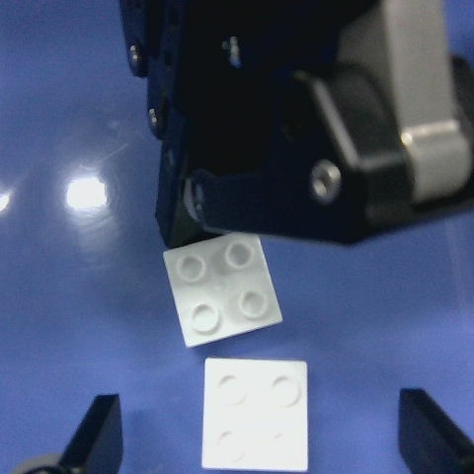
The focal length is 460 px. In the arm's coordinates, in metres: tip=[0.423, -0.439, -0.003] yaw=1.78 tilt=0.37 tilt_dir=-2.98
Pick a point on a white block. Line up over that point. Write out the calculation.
White block: at (255, 399)
Going straight down, the gripper lands at: (257, 402)
Error right in the picture: about -0.002 m
Error up in the picture: about 0.004 m
Picture right, in the arm's axes = (cos(yaw), sin(yaw)) = (cos(1.78), sin(1.78)) = (-0.208, 0.978)
Picture up, in the arm's axes = (-sin(yaw), cos(yaw)) = (-0.978, -0.208)
Move = error right * picture right + error up * picture up = -0.002 * (-0.208, 0.978) + 0.004 * (-0.978, -0.208) = (-0.003, -0.003) m
New position = tip + move = (0.423, -0.439) + (-0.003, -0.003) = (0.420, -0.442) m
Length of the move = sqrt((-0.003)^2 + (-0.003)^2) = 0.004 m
Already lined up (within 0.02 m)? 0.004 < 0.02, so yes
